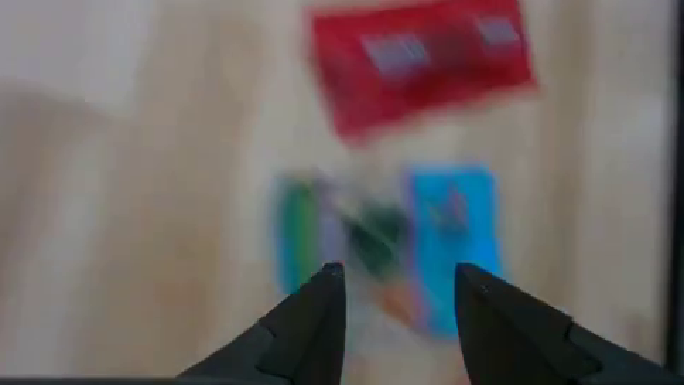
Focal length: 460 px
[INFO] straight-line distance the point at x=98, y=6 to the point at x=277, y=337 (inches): 5.9
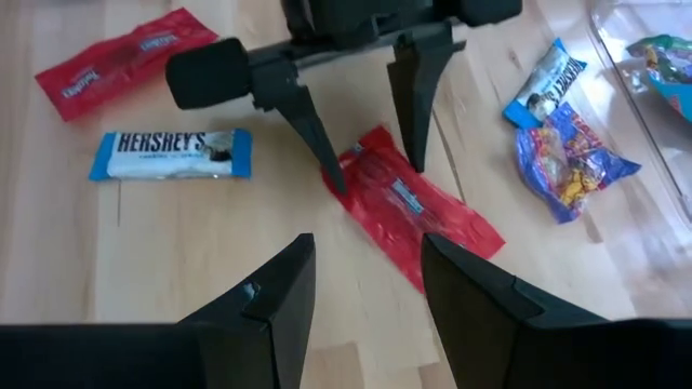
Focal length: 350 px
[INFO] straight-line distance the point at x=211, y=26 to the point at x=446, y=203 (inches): 8.4
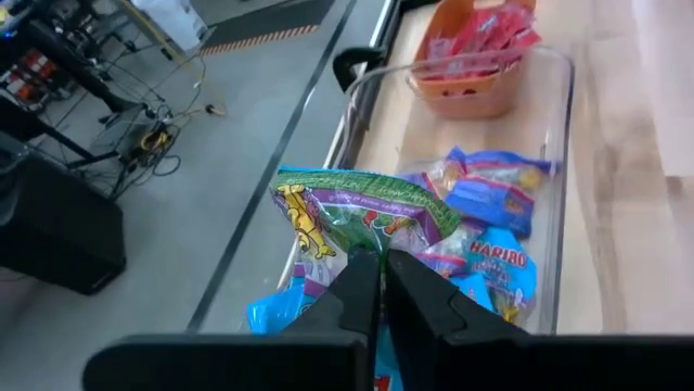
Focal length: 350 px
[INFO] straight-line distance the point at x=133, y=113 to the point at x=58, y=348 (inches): 76.8
